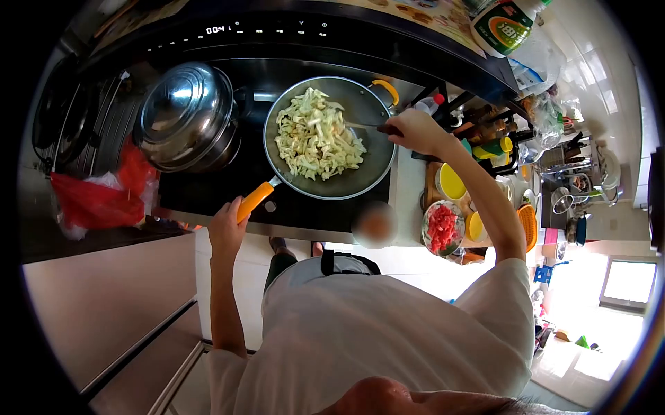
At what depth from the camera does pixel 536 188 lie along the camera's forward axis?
0.878 metres

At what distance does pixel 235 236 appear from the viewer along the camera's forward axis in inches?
15.62

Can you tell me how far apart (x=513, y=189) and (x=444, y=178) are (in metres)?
0.513

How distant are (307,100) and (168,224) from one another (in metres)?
1.230

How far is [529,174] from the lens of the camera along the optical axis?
2.919 feet

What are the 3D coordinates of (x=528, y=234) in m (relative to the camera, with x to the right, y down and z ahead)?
(1.050, 0.187, 0.837)

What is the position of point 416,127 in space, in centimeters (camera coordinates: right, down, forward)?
(12.7, -12.5, 32.8)

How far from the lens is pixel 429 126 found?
320mm

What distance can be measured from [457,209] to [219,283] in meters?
0.804

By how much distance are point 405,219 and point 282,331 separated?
578 millimetres

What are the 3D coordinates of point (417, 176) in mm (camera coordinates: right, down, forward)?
(288, -93, 763)

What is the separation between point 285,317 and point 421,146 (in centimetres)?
38.7

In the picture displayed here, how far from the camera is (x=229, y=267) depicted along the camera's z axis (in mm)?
378

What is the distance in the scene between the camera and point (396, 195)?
2.419 feet

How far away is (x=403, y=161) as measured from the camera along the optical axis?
76.2cm

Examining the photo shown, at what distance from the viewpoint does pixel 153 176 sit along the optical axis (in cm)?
56.6

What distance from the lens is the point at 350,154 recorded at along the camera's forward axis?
594mm
